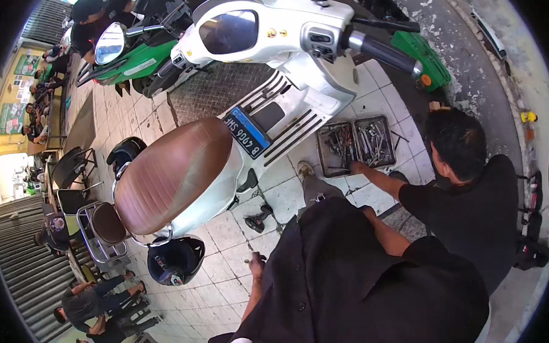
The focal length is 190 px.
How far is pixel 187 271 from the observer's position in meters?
0.74

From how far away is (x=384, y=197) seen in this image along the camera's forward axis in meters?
1.25

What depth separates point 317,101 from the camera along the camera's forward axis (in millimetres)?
770

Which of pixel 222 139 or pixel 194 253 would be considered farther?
pixel 194 253

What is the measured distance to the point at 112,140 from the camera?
160.2cm

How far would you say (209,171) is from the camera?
2.201ft

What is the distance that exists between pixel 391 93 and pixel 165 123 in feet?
6.24

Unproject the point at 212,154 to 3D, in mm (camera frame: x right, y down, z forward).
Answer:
(-220, -61, 653)

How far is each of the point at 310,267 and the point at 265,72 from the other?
4.651ft

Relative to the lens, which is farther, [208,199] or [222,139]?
[208,199]

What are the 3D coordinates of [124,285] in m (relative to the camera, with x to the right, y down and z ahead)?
(-2.017, 1.512, 1.593)

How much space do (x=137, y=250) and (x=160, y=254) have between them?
5.046 ft

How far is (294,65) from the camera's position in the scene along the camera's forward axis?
16.57 inches

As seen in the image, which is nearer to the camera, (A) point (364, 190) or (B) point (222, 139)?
(B) point (222, 139)

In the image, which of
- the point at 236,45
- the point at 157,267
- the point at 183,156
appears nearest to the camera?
the point at 236,45

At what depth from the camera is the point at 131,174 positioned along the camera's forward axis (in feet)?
2.03

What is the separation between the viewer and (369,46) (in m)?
0.20

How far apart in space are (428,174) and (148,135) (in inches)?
98.81

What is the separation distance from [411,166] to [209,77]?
1753mm

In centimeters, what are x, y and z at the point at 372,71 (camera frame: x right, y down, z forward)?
(76.3, -78.5, 119.2)

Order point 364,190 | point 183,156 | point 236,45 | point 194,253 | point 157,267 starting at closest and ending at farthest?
point 236,45 → point 183,156 → point 157,267 → point 194,253 → point 364,190

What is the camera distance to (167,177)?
0.62 meters

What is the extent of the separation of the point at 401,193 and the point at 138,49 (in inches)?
64.09
